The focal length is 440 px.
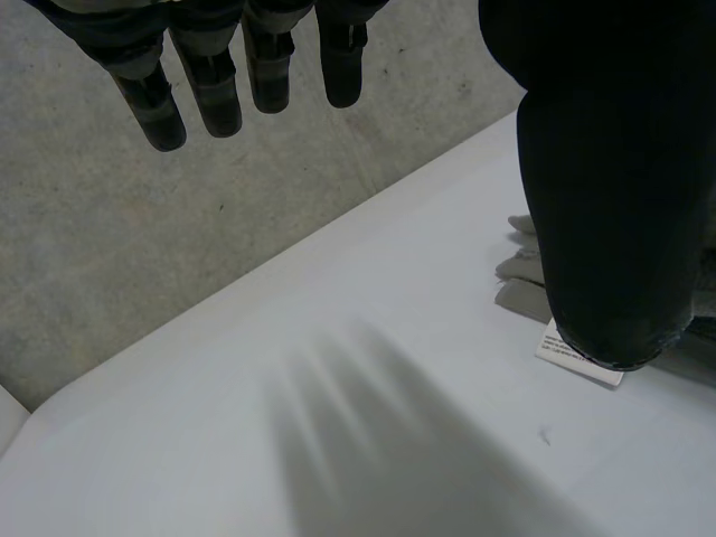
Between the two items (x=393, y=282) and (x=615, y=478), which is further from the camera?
(x=393, y=282)

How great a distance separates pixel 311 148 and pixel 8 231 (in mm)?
397

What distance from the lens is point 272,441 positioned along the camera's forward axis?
268mm

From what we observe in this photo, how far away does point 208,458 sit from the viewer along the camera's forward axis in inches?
11.29

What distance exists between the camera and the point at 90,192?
55.4 cm

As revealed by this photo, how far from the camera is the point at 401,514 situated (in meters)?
0.18

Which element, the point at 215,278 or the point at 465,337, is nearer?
the point at 465,337

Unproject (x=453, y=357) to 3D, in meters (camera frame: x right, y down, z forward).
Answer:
(0.054, 0.049, 0.251)

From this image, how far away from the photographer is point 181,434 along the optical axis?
330 mm

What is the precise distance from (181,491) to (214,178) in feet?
1.42

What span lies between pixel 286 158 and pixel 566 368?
514 mm

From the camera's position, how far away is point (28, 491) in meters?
0.38

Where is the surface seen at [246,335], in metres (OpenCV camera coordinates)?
(-0.111, 0.062, 0.433)

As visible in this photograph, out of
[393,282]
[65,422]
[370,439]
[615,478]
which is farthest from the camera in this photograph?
[65,422]

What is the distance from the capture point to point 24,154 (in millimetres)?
522

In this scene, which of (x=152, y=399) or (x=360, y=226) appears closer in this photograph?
(x=152, y=399)

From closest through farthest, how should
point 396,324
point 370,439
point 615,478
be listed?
point 615,478 < point 370,439 < point 396,324

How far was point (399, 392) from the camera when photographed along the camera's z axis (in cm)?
24.8

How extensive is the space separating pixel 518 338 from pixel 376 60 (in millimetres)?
534

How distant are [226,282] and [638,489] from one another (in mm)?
571

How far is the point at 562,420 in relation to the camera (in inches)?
7.08

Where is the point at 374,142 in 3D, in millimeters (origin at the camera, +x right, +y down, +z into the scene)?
(23, -197, 667)

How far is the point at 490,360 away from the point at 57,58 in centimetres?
58.8
